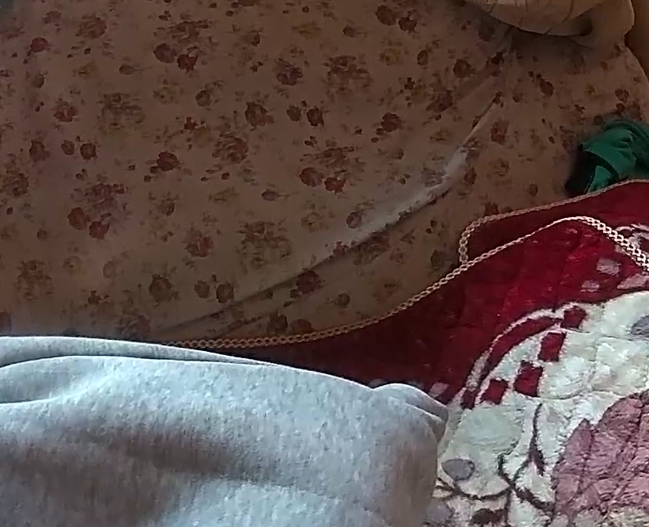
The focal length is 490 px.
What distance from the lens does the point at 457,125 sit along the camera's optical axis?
53.9 cm

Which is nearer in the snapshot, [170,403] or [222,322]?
[170,403]

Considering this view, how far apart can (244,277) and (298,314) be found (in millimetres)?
65

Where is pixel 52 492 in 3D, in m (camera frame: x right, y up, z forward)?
(-0.093, -0.077, 0.135)

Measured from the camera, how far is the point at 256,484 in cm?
14.9

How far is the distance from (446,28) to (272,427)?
537 mm

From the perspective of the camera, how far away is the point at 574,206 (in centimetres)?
47.2

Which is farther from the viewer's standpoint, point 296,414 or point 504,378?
point 504,378

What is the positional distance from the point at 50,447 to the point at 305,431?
93mm

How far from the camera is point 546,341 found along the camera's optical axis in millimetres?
350

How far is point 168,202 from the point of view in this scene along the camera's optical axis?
19.78 inches

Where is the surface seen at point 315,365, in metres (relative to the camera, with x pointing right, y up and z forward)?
(-0.008, -0.098, 0.464)

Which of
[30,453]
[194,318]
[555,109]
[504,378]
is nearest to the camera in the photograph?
[30,453]

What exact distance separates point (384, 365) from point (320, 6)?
40.6 cm

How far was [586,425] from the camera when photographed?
0.912 ft

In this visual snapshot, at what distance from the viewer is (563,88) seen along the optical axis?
21.41 inches

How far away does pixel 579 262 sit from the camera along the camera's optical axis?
1.246 ft

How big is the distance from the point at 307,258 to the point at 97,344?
30.1 centimetres

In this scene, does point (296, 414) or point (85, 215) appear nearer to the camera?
point (296, 414)

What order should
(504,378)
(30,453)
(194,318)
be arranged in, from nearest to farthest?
(30,453)
(504,378)
(194,318)

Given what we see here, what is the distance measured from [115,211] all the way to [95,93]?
0.497 feet

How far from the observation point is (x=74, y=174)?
493mm

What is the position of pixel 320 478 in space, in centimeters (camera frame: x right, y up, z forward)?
(0.1, -7.1, 15.2)
